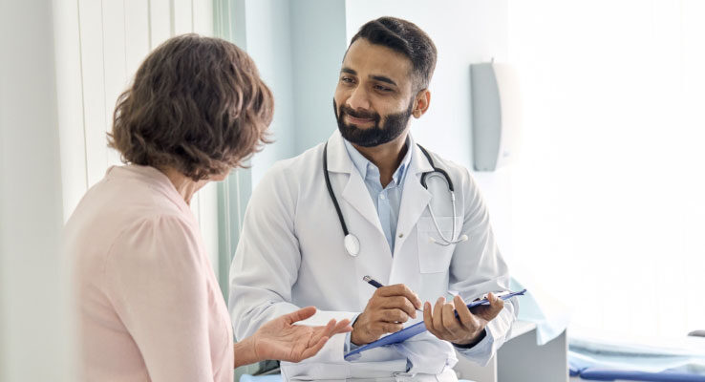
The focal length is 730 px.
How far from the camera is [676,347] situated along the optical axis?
114 inches

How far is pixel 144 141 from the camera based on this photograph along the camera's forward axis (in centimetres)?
99

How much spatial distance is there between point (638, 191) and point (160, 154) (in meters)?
3.23

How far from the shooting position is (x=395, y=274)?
1.73 metres

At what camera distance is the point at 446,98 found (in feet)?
10.5

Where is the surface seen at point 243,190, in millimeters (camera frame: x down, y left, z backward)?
(-2, 368, -2475)

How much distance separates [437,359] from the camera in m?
1.72

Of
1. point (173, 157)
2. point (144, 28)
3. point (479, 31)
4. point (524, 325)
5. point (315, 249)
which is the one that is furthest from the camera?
point (479, 31)

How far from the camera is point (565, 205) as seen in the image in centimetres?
392

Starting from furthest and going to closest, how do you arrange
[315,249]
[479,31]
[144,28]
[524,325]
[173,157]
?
[479,31] > [524,325] > [144,28] > [315,249] > [173,157]

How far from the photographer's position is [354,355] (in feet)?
5.35

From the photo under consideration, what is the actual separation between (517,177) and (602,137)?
0.50m

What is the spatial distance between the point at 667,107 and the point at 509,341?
1527 millimetres

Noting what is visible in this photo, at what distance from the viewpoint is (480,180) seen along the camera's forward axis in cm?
345

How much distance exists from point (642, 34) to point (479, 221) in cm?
229

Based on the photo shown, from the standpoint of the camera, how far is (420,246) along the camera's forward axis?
1.77 m

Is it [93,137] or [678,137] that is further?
[678,137]

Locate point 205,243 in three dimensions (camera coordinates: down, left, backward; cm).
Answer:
(17, 47, -234)

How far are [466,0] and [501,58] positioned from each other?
44cm

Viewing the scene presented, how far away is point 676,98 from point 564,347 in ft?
5.05

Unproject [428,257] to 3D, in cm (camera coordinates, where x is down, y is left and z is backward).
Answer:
(16, -18, -178)

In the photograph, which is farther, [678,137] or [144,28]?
[678,137]
